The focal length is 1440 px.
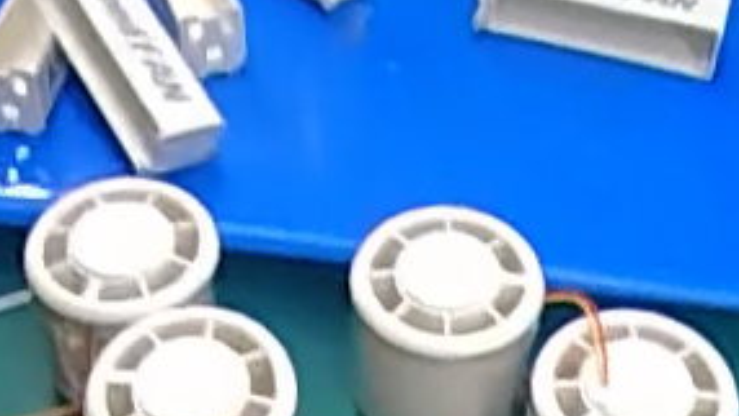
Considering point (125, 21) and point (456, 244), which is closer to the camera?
point (456, 244)

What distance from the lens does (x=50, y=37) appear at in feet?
1.79

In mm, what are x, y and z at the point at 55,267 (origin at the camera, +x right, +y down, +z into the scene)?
(-94, 18, 433)

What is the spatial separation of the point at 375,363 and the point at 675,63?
0.20 meters

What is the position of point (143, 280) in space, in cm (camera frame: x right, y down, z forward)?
(-6.8, 2.2, 43.4)

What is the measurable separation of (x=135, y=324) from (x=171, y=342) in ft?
0.04

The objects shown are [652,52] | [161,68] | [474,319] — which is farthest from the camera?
[652,52]

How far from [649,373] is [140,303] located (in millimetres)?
148

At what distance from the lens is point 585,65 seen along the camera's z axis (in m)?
0.59

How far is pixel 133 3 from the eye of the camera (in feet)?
1.82

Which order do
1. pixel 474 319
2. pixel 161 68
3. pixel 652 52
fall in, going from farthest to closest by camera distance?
pixel 652 52, pixel 161 68, pixel 474 319

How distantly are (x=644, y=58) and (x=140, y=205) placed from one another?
234 mm

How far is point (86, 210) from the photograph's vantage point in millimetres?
451

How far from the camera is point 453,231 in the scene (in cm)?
44.2

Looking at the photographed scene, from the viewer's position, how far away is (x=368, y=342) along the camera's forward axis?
46.4 centimetres

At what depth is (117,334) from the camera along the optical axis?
41.4cm

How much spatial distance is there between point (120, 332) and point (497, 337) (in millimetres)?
109

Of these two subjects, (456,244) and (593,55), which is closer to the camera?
(456,244)

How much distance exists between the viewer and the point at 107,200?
454mm

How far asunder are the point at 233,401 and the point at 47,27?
210 millimetres

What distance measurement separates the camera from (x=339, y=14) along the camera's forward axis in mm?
606

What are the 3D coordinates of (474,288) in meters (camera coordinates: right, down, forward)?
(0.031, 0.024, 0.429)

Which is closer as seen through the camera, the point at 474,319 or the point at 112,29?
the point at 474,319
